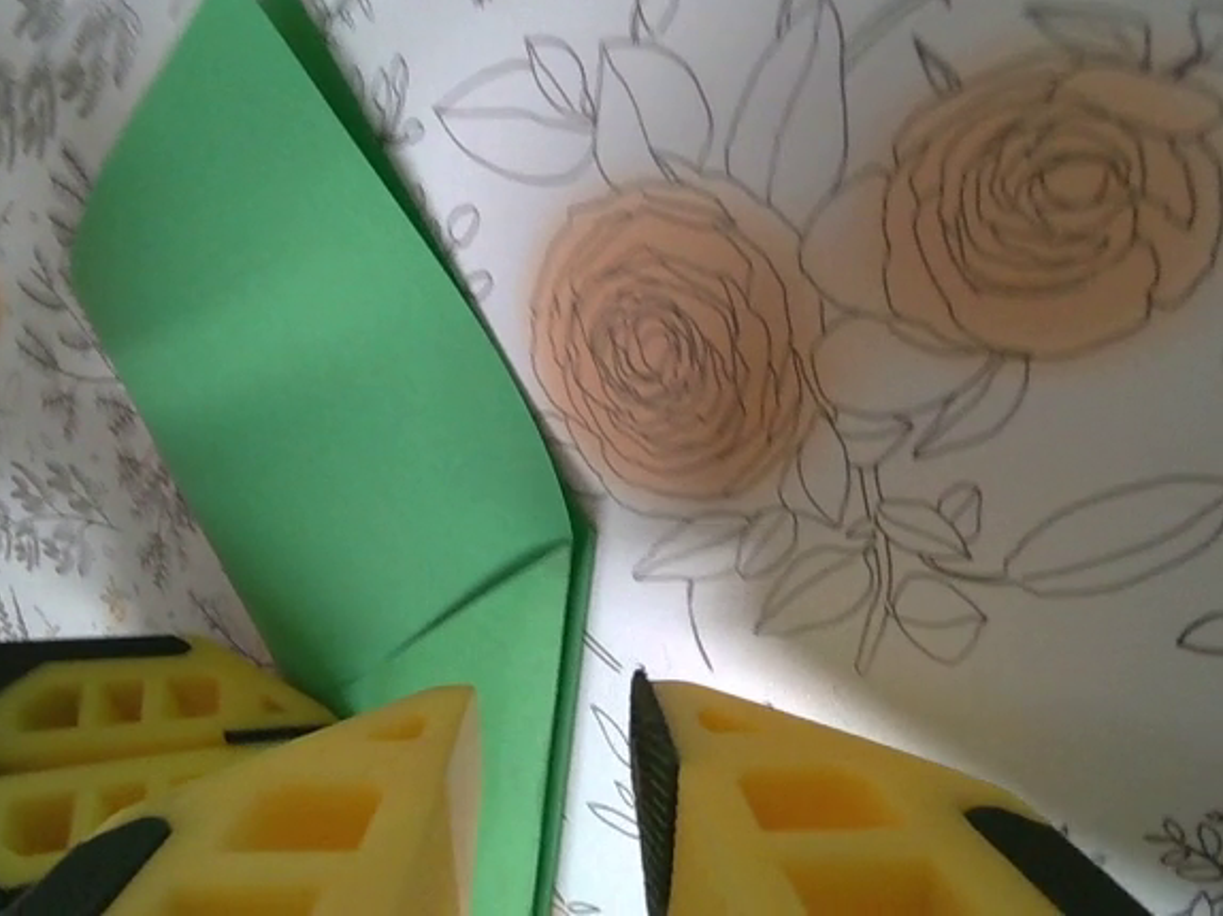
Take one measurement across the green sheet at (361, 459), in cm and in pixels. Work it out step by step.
Actual span ≈ 14.4 cm
Edges: (151, 85), (559, 811)
Span in pixels = √((559 − 151)² + (811 − 85)²) = 833 px
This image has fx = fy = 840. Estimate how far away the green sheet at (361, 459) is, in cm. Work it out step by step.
Distance = focal length × actual span ÷ span in pixels = 840 × 14.4 ÷ 833 = 14.5 cm
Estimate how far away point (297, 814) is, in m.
0.07
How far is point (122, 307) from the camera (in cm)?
17.6
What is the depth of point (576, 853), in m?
0.13
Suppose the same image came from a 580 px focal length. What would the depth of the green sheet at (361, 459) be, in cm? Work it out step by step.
Distance = focal length × actual span ÷ span in pixels = 580 × 14.4 ÷ 833 = 10.0 cm
